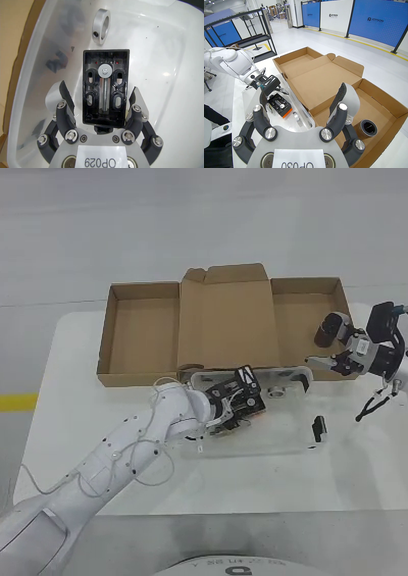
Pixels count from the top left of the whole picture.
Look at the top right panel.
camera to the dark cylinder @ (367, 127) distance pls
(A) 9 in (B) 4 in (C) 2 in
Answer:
A
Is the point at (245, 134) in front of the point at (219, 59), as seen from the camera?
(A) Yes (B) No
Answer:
A
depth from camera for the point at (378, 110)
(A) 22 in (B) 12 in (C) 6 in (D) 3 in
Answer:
B
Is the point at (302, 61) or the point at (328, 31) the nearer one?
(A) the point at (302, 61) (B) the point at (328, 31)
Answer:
A
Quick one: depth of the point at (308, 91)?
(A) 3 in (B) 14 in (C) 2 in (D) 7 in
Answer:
B
